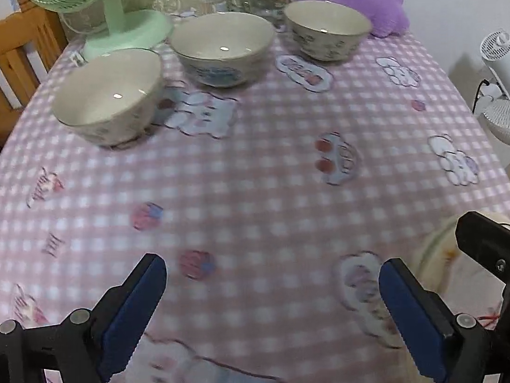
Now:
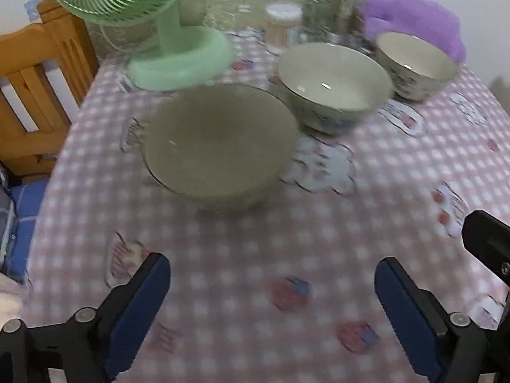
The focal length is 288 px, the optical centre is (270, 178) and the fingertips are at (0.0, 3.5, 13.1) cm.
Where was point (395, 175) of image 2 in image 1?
[280, 125]
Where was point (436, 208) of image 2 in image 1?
[318, 156]
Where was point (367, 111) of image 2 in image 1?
[254, 65]
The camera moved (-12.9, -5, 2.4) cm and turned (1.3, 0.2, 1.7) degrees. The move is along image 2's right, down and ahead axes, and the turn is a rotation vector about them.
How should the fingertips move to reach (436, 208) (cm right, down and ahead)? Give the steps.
Same point in image 1: (318, 156)
Lens distortion: too large to triangulate
Estimated depth ≈ 27.0 cm
Right of the camera ≈ 17.6 cm
Down from the camera ≈ 3.2 cm
Offset = (right, down, depth) − fingertips = (17.6, 3.2, 27.0) − (0.0, 3.5, 13.1) = (17.6, -0.3, 13.9) cm
Between the fingers? no
